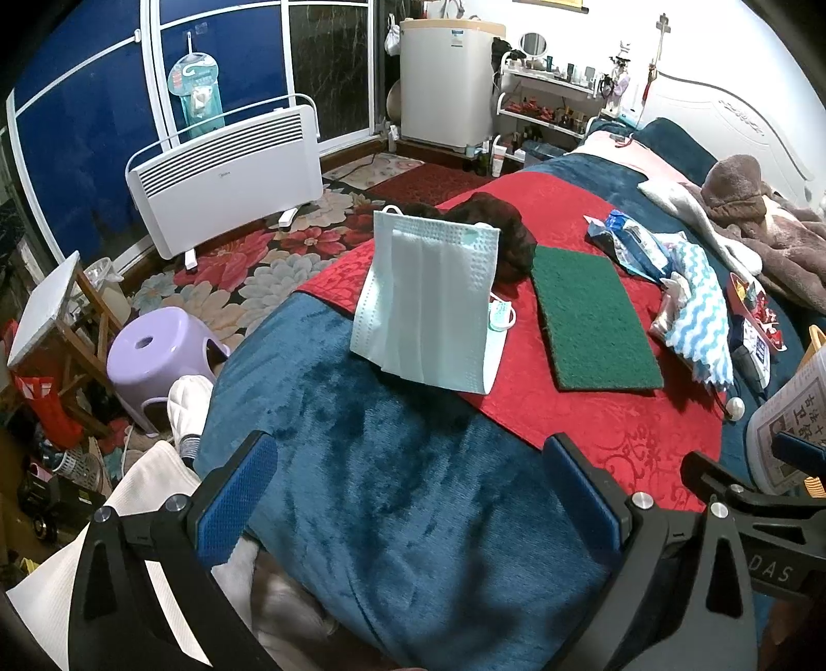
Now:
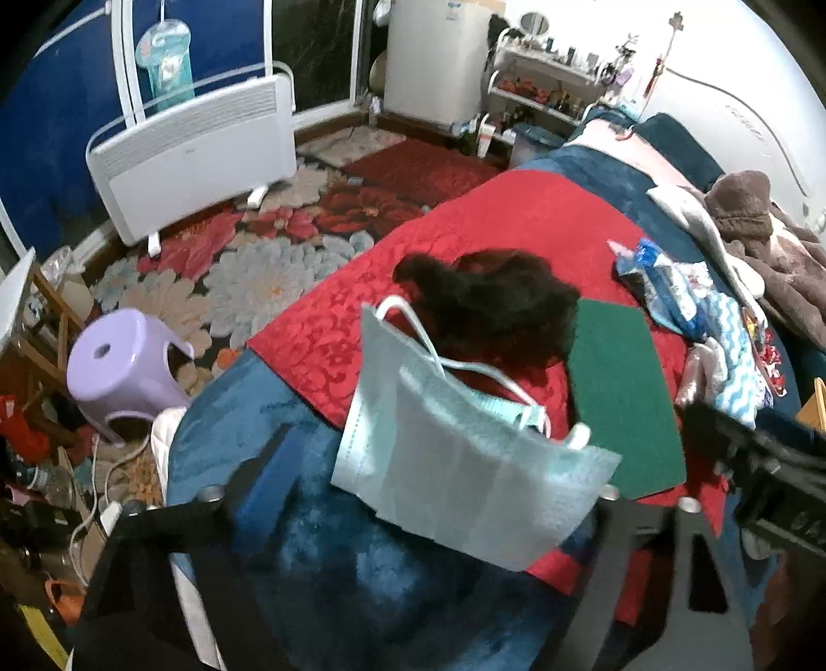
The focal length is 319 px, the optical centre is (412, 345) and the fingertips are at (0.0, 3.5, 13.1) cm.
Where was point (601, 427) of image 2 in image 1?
[572, 334]
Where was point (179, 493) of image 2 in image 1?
[222, 400]
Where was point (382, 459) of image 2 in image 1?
[385, 313]
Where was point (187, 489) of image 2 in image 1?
[230, 393]
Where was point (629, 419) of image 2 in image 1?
[600, 332]
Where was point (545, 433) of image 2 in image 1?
[511, 319]
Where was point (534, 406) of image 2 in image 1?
[502, 302]
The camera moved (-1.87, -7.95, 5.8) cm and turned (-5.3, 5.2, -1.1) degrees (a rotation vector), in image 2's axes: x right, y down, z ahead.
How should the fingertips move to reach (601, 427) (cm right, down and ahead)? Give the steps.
Match in image 1: (572, 334)
Lens distortion: too large to triangulate
Depth: about 16.2 cm
Right of the camera: about 11.4 cm
Down from the camera: about 4.9 cm
Offset = (right, down, depth) - fingertips = (11.4, 4.9, 16.2) - (0.0, 3.5, 13.1) = (11.4, 1.4, 3.1) cm
Between the fingers? no
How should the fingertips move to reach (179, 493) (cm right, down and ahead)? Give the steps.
Match in image 1: (222, 400)
Lens distortion: too large to triangulate
Depth: about 15.7 cm
Right of the camera: about -15.9 cm
Down from the camera: about 10.1 cm
Offset = (right, down, depth) - fingertips = (-15.9, 10.1, 15.7) - (0.0, 3.5, 13.1) = (-15.9, 6.6, 2.6) cm
Between the fingers? no
